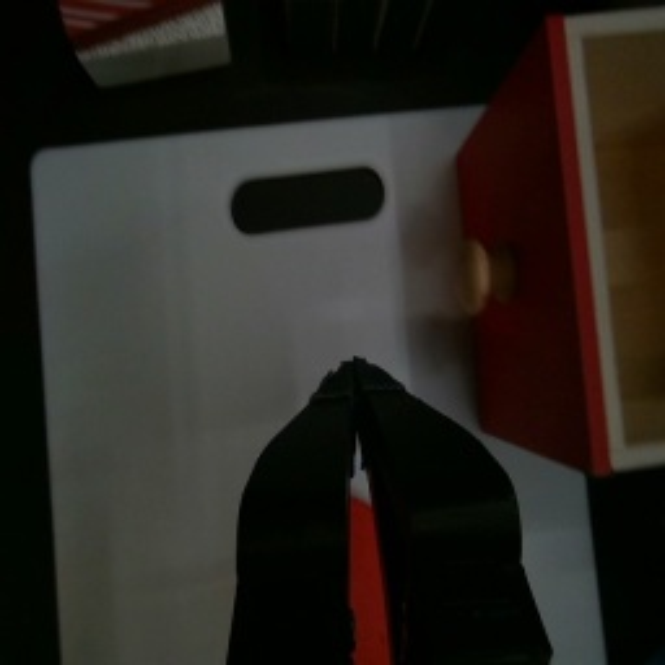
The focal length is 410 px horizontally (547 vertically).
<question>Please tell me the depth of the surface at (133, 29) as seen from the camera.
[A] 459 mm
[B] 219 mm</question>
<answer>B</answer>
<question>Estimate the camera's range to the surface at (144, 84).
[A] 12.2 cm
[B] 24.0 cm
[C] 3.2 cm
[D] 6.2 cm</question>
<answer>B</answer>
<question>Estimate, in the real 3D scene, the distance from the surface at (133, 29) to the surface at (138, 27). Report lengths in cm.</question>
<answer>0.3 cm</answer>
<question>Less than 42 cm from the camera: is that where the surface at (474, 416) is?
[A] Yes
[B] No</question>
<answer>A</answer>
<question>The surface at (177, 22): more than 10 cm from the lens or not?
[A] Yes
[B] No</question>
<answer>A</answer>
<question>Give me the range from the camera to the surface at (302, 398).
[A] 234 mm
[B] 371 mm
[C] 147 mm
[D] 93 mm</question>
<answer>A</answer>
